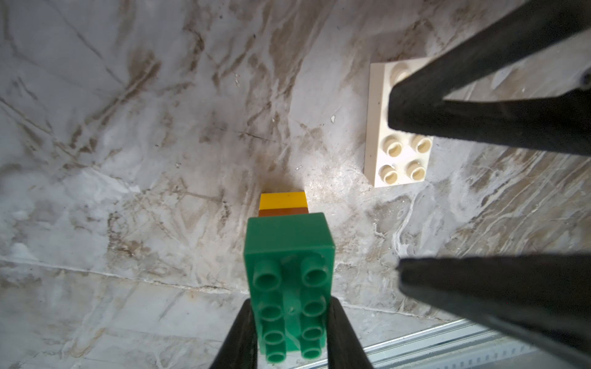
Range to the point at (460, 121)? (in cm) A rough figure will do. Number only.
7
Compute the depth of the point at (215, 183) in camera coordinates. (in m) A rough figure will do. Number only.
0.14
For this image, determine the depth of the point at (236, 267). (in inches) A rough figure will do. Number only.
7
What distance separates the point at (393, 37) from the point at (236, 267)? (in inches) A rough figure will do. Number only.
7
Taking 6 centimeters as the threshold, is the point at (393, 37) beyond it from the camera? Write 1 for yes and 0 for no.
1
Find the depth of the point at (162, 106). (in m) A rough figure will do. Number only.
0.12
